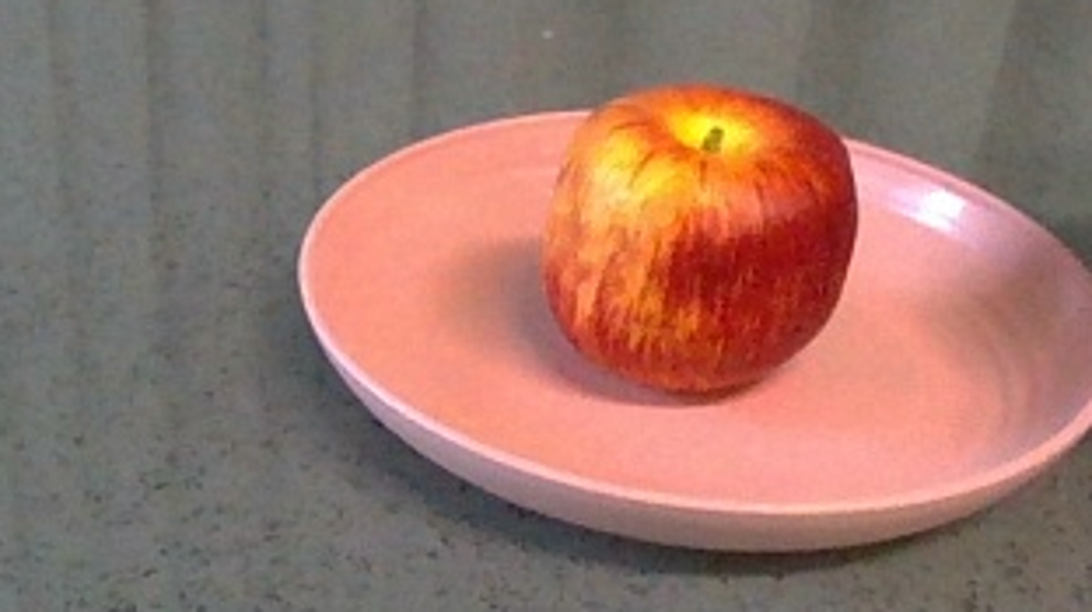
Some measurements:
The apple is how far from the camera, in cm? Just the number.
29.3
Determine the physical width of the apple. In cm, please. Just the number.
6.8
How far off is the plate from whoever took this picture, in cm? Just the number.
31.9
